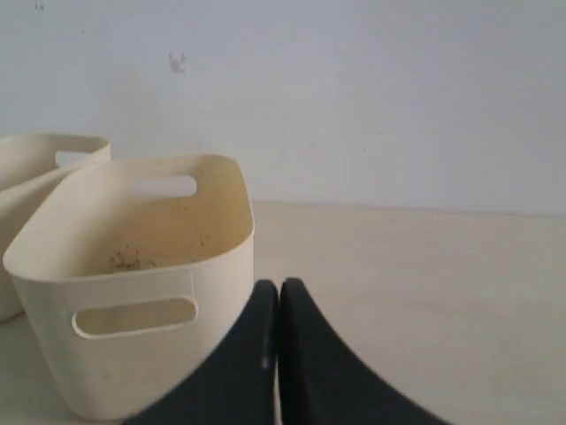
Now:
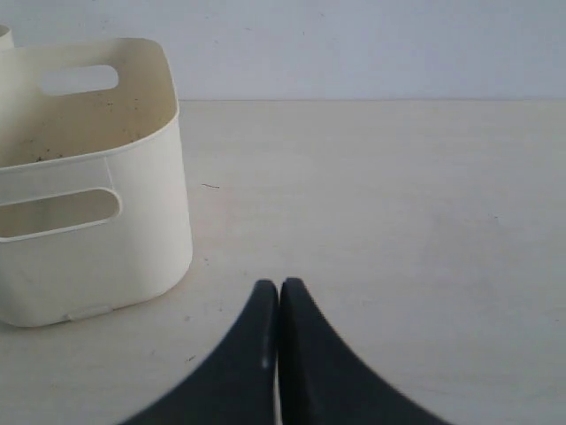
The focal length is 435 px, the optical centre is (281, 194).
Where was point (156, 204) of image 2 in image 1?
[226, 312]
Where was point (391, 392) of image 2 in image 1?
on the gripper
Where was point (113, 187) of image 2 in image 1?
[193, 295]
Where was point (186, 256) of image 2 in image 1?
hidden
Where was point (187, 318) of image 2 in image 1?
out of view
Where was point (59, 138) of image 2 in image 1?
[139, 236]
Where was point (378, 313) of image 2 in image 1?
out of view
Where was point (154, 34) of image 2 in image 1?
[226, 143]
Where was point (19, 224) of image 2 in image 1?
[94, 314]
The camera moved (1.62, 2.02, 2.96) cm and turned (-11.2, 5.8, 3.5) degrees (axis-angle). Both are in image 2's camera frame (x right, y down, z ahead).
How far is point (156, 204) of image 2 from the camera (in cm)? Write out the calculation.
Same point in image 1: (226, 312)
Lens distortion: small
With the camera's turn undone = (226, 312) rotated by (11.2, -5.8, -3.5) degrees = (188, 230)
Shift in x = 188 − 156 = 32 px
Pixels from centre = 188 − 281 = -93 px
Depth = (focal length × move right − pixels from centre × move ahead) ÷ shift = (435 × 1.62 − (-93) × 2.96) ÷ 32 = (704.7 − (-275.28)) ÷ 32 = 979.98 ÷ 32 = 30.6 cm
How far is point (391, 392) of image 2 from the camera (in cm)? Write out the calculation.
Same point in image 1: it moves with the camera, so can't triangulate
Depth ≈ 6.7 cm
